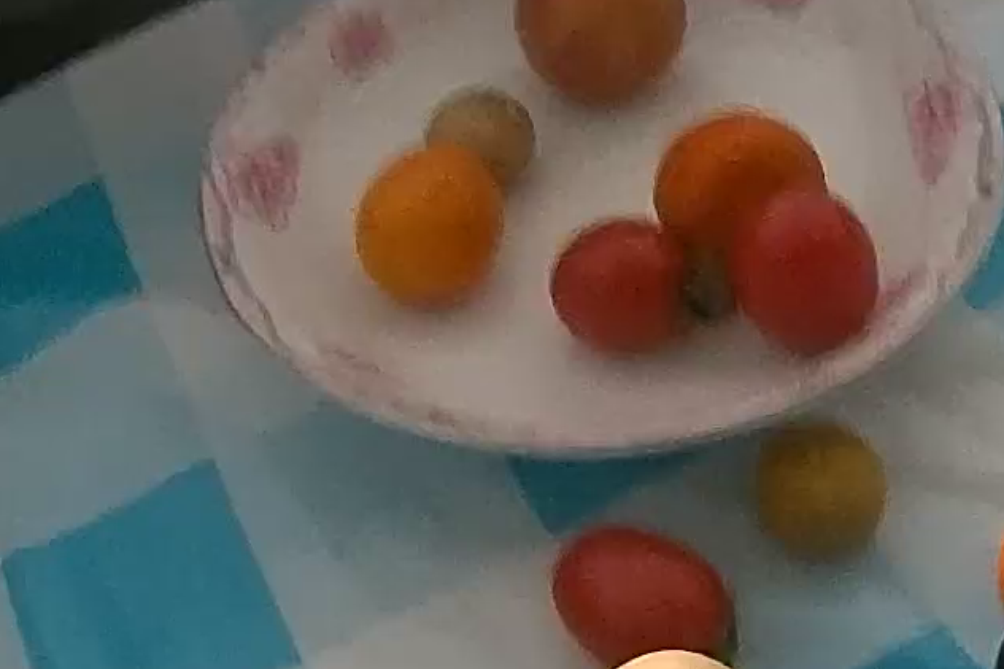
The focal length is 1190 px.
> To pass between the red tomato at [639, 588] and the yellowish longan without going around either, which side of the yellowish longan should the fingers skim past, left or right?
left
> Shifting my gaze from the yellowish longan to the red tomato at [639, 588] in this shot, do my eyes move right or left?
left
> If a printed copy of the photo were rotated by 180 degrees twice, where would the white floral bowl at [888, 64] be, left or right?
right
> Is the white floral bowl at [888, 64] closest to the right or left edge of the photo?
right
